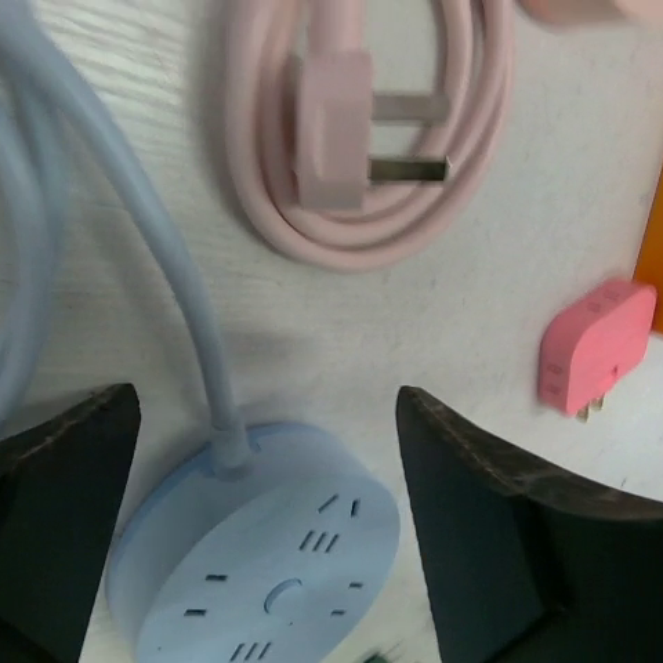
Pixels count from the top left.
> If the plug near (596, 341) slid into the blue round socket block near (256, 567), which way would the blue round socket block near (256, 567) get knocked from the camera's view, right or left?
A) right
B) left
B
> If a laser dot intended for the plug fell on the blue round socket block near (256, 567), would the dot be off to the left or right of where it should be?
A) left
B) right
A
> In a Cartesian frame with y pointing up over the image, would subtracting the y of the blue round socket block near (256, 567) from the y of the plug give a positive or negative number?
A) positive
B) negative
A
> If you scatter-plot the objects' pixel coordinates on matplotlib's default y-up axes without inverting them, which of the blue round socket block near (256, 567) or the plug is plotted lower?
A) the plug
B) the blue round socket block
A
